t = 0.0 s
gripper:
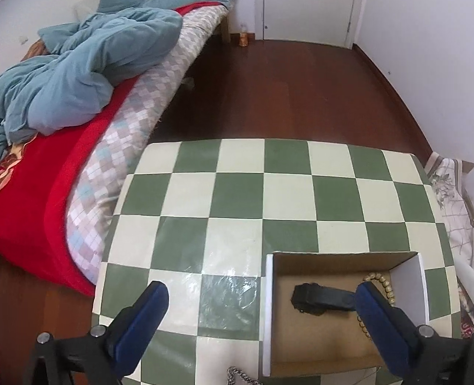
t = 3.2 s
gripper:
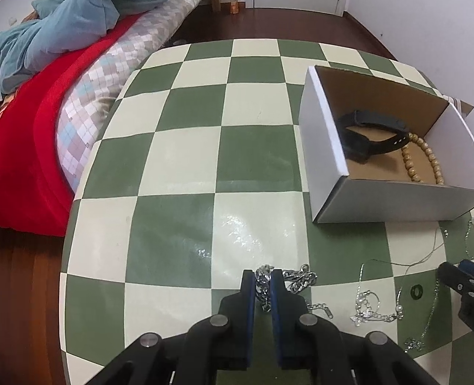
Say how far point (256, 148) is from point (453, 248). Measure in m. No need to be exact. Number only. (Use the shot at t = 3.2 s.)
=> 0.24
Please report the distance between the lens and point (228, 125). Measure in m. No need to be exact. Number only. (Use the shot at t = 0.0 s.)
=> 1.11
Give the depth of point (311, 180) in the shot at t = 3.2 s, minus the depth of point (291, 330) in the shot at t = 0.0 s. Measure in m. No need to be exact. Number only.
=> -0.05
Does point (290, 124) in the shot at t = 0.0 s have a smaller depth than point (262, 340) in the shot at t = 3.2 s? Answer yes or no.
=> no
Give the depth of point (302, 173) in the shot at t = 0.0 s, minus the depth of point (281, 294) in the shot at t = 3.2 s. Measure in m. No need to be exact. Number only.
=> 0.26
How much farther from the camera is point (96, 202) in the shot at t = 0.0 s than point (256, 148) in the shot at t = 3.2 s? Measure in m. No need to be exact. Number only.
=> 0.14
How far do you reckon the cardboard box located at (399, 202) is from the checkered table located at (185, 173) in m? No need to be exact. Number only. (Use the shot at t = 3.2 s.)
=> 0.18
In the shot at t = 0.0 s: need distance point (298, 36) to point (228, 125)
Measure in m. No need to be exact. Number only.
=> 1.46
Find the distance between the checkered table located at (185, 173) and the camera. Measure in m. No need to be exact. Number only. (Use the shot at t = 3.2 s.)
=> 0.21
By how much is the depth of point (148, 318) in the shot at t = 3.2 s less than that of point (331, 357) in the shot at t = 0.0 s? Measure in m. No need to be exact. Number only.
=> 0.05
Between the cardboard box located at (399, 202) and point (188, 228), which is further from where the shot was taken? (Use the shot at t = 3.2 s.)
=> point (188, 228)
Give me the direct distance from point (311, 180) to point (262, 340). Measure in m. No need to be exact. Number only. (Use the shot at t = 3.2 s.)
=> 0.13
